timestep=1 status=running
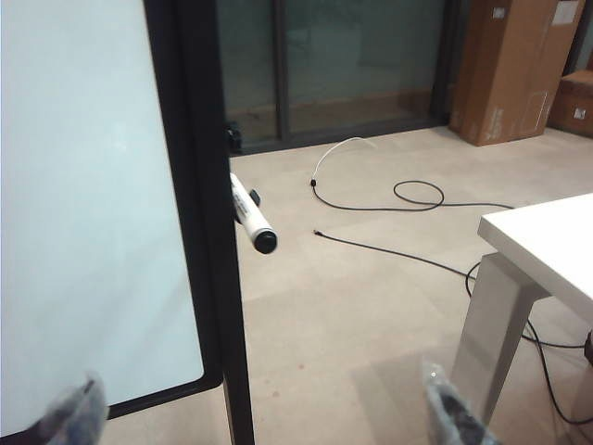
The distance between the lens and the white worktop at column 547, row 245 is 42.0 centimetres.
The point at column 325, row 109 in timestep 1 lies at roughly 247.8 centimetres from the camera.
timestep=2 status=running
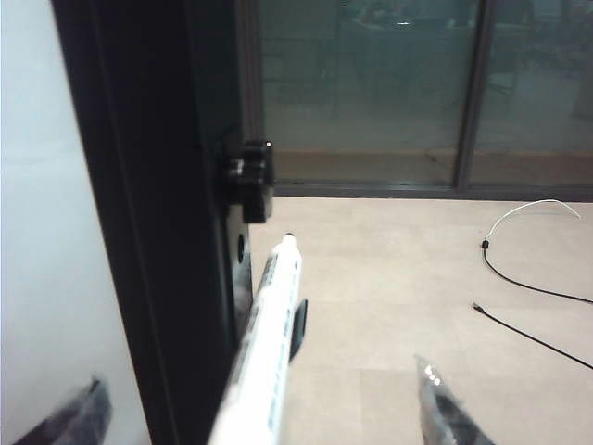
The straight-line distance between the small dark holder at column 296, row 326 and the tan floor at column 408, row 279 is 153.9 centimetres.
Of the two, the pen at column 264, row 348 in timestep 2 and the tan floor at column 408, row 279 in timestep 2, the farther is the tan floor.
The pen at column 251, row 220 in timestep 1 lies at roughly 26.9 centimetres from the camera.
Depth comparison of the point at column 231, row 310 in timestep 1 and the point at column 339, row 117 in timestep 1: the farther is the point at column 339, row 117 in timestep 1.
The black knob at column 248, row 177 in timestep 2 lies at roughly 10.7 centimetres from the camera.
